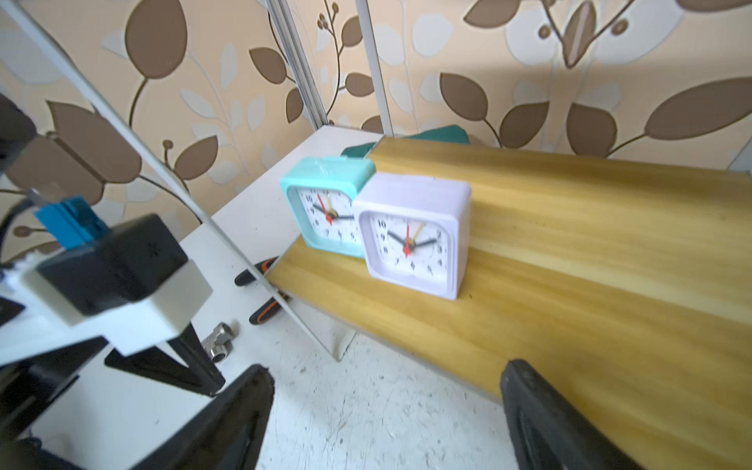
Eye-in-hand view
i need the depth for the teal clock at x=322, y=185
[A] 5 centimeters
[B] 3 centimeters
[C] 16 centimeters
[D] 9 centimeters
[C] 16 centimeters
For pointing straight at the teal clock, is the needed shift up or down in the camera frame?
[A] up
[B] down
[A] up
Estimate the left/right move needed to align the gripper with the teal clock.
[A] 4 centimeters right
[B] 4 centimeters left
[B] 4 centimeters left
